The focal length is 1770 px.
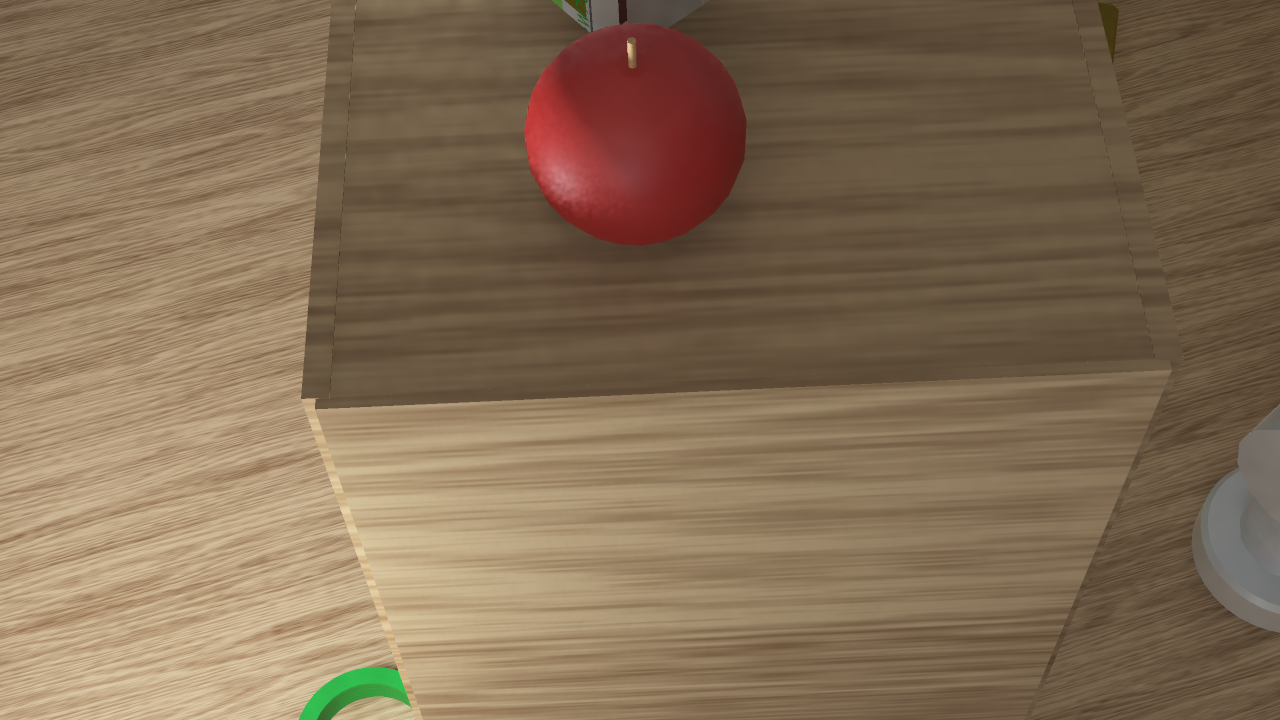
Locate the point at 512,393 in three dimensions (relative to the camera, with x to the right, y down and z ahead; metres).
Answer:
(-0.037, 0.010, 0.519)

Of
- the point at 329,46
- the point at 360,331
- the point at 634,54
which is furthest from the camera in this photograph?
the point at 329,46

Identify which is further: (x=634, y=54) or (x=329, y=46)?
(x=329, y=46)

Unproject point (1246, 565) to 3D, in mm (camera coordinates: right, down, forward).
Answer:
(424, 144, 1238)

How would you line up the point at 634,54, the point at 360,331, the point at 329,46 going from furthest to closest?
the point at 329,46 > the point at 360,331 > the point at 634,54

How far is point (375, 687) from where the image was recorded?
1.225 metres

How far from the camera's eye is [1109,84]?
22.71 inches

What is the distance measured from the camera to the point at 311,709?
47.64 inches

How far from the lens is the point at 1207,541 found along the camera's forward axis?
4.103 ft

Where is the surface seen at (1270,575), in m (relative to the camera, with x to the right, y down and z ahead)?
(0.439, 0.150, 1.233)

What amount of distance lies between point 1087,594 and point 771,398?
81.1 cm

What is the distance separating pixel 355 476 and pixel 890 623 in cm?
22.2

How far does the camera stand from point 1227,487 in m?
1.272

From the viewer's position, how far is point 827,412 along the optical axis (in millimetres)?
531

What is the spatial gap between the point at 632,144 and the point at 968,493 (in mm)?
170

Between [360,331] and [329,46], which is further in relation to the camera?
[329,46]

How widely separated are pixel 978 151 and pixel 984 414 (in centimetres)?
8.8

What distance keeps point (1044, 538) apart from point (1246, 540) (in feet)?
2.293

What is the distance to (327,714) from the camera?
1.221m

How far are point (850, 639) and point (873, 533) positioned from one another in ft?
0.288

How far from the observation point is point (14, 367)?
4.582ft

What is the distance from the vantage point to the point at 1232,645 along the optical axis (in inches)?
48.95
